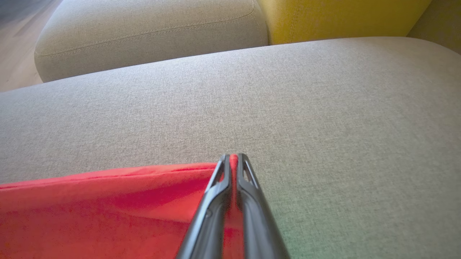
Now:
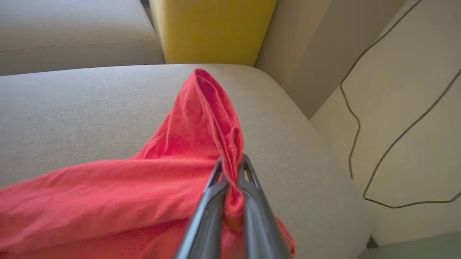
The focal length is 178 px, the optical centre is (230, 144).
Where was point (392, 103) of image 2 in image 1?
out of view
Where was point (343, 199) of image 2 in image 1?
out of view
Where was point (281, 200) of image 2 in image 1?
out of view
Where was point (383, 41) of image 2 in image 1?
out of view
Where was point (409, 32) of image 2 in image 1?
out of view
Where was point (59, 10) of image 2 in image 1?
out of view
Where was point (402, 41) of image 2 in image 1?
out of view
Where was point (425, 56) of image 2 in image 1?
out of view
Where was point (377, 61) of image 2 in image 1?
out of view
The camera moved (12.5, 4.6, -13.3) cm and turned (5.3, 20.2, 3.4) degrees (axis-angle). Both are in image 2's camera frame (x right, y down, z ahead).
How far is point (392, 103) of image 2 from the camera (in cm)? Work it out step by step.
In image 1: out of view, so can't triangulate
Estimated depth ~ 50.9 cm
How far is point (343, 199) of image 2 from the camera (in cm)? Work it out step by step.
In image 1: out of view, so can't triangulate
Estimated depth ~ 28.4 cm
